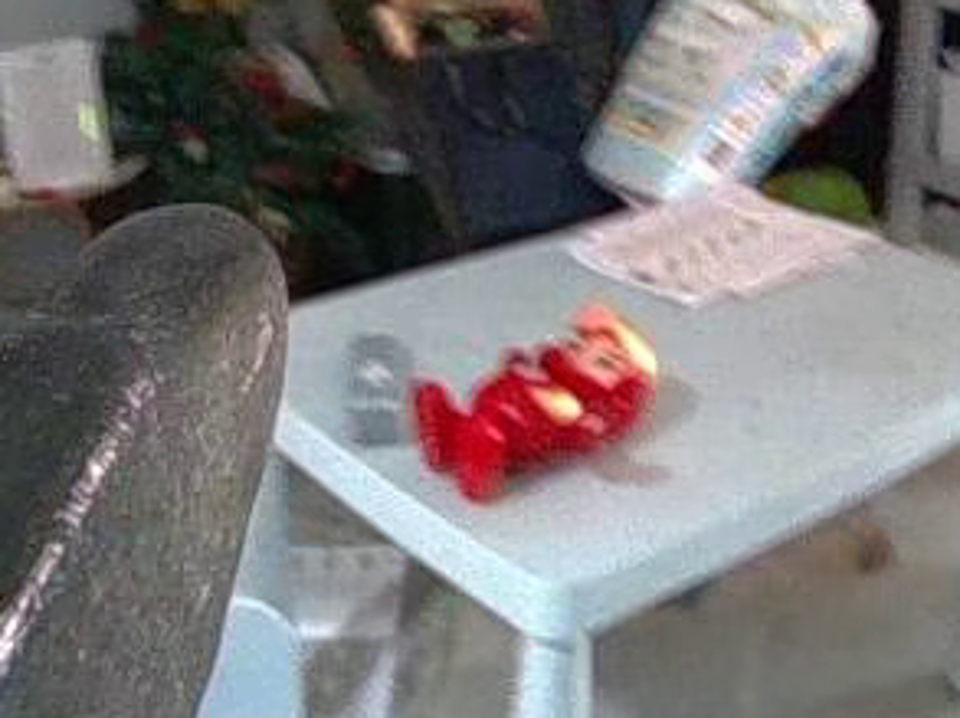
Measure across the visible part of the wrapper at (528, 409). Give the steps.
Physical size ≈ 18.6 cm
Endpoints: (423, 456), (654, 355)
Size in pixels = √((654 − 423)² + (456 − 355)²) = 252 px
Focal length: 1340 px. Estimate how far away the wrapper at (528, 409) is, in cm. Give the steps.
Distance from the camera = focal length × physical size / size in pixels = 1340 × 18.6 / 252 = 98.9 cm
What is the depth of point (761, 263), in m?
1.35
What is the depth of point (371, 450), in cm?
99.0
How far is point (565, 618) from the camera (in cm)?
86.4
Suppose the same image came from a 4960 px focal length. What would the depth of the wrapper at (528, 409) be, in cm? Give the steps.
Distance from the camera = focal length × physical size / size in pixels = 4960 × 18.6 / 252 = 366.1 cm
